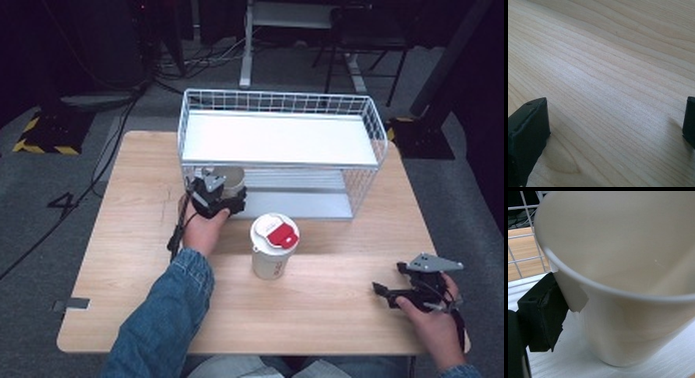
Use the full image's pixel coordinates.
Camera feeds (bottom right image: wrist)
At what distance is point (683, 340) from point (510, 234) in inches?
11.33

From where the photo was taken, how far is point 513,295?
0.187 metres

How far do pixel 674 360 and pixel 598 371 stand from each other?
2.34 inches

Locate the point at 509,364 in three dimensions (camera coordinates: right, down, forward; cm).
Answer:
(-2.6, 2.3, 5.1)

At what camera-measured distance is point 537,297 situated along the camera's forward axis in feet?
0.240

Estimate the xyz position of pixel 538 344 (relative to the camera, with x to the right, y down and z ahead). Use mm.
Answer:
(-27, 26, 77)

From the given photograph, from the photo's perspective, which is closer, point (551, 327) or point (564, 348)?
point (551, 327)

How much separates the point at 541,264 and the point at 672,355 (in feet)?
0.607

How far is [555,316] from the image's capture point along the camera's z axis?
82 millimetres

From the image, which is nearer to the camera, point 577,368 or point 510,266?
point 577,368

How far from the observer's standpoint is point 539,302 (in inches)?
2.81

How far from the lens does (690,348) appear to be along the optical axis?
13.4cm

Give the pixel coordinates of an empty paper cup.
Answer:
[644,269]

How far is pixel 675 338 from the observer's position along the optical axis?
14.1 centimetres

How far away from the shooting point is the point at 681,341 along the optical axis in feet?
0.454

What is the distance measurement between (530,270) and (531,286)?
3.1cm

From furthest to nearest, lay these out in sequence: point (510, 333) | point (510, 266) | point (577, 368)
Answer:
point (510, 266) → point (577, 368) → point (510, 333)

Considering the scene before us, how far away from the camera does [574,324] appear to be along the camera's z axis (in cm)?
15.0
